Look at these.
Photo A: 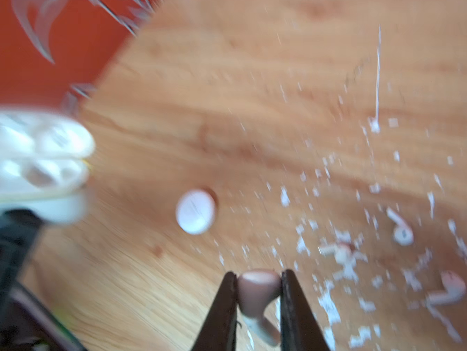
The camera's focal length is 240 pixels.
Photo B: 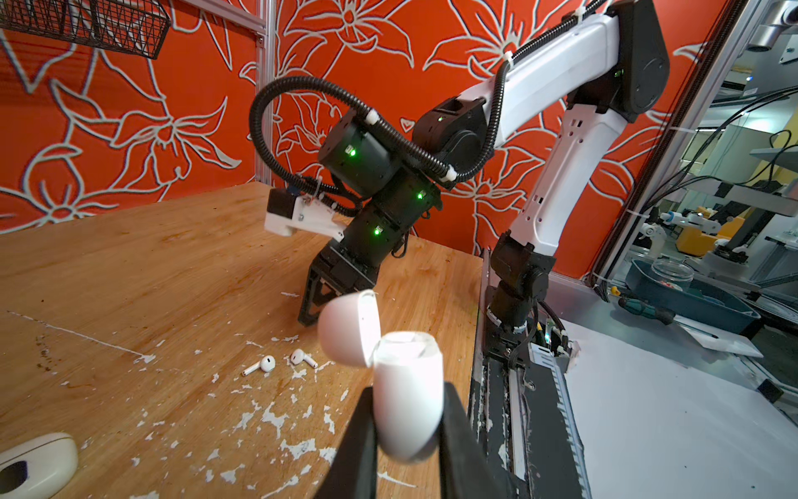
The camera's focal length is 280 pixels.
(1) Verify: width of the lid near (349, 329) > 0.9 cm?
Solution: Yes
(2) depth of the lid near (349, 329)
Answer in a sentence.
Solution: I'd estimate 8.2 cm.
